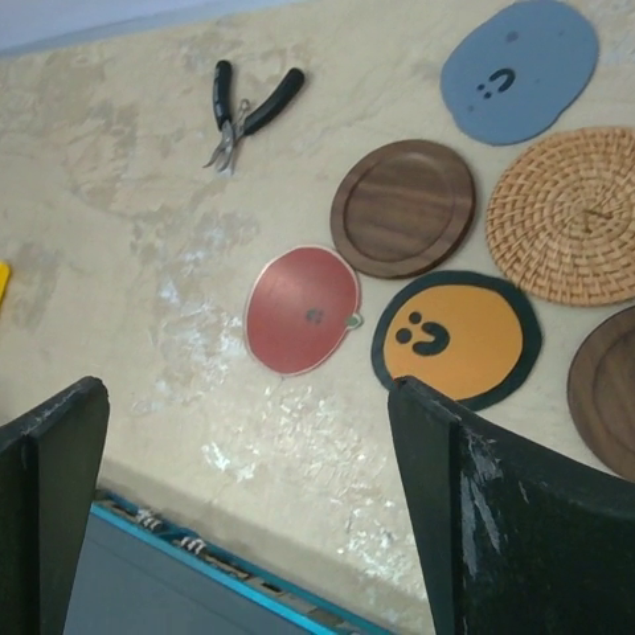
(1) Tell me the along-axis distance from the gripper's tips to the red coaster at column 303, row 303.
Solution: ~0.166 m.
(2) how far forward along the gripper's pointing direction is the black handle at column 273, row 106 relative to the finger tips
Solution: ~0.302 m.
(3) Do we move right or left to line up with the black handle at column 273, row 106?
Solution: Right.
(4) How far to the side of the end effector does the red coaster at column 303, row 303 lie?
Solution: Right 0.034 m.
